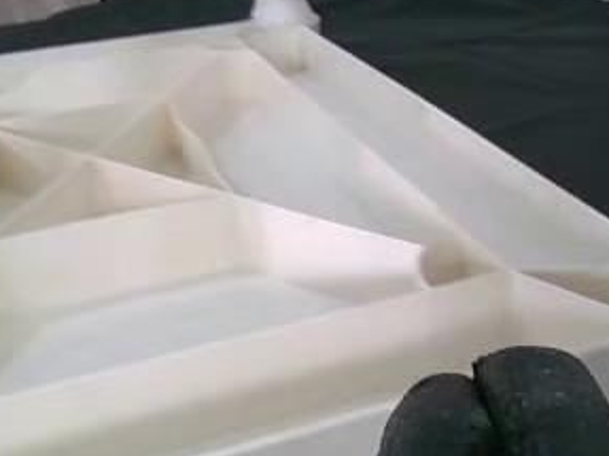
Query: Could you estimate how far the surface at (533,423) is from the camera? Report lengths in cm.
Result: about 7.5 cm
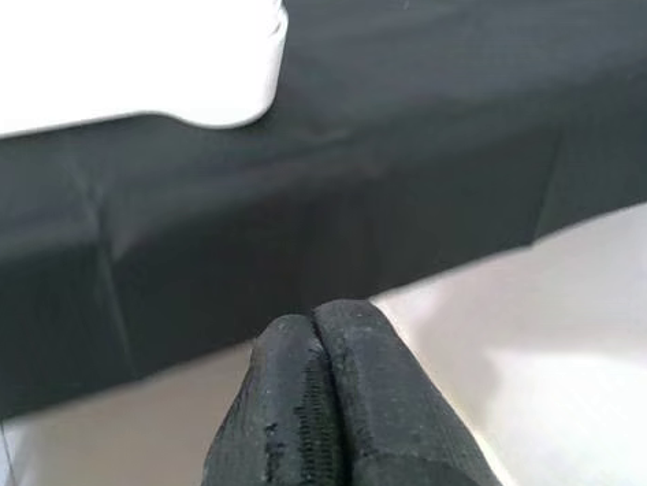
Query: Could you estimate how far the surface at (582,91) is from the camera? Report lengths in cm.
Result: about 33.5 cm
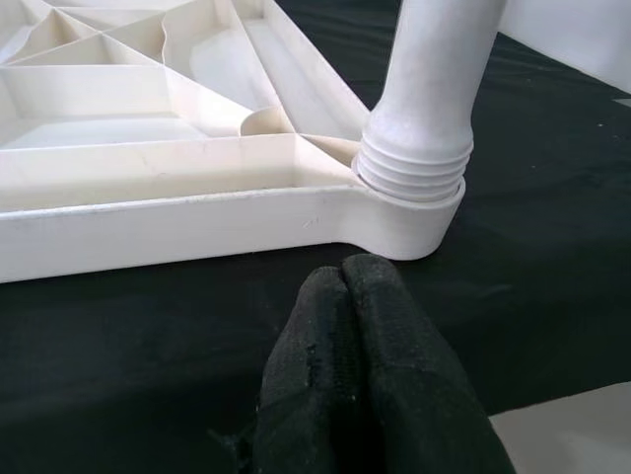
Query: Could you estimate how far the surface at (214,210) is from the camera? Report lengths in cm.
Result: about 16.3 cm
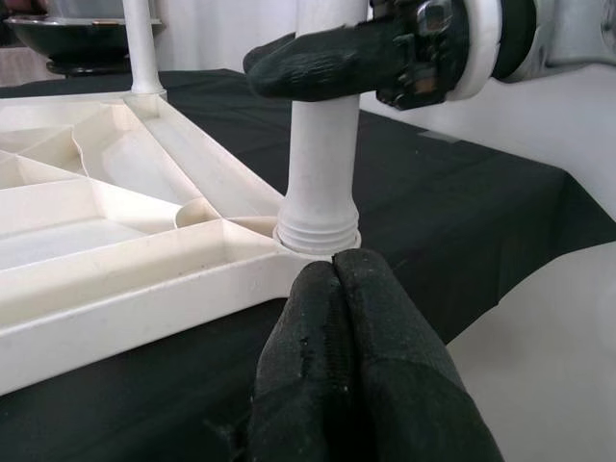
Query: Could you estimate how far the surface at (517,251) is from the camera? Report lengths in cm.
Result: about 43.7 cm
